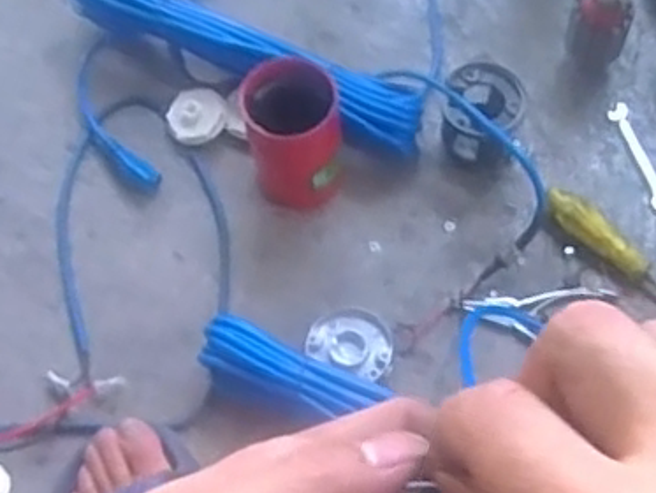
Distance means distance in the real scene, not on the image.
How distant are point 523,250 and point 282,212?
0.705 ft

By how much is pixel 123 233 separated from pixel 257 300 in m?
0.141

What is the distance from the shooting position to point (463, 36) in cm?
95.4

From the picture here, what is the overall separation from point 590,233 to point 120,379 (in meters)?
0.416

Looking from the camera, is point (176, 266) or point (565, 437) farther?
point (176, 266)

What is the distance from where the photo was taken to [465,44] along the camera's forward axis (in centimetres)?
94.9

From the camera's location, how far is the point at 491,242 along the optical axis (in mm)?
851

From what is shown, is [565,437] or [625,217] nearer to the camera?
[565,437]

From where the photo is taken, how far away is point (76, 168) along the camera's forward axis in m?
0.908

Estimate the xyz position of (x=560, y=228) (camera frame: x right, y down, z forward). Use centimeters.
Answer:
(20.4, -1.6, 84.7)

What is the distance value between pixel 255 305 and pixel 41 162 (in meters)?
0.249

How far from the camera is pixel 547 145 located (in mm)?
897

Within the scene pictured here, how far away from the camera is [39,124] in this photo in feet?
3.074

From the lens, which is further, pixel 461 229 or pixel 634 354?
pixel 461 229

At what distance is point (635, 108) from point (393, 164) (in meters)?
0.242

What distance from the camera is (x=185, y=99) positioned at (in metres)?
0.911

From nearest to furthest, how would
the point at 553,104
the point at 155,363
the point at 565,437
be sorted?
the point at 565,437
the point at 155,363
the point at 553,104

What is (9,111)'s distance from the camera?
0.946 m

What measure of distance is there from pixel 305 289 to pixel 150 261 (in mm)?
142

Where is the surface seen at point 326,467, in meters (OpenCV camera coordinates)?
(0.000, 0.051, 0.226)

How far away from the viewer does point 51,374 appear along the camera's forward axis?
0.824m

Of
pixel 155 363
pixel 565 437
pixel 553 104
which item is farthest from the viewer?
pixel 553 104

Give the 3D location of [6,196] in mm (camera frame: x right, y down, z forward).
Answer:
(-287, -45, 903)
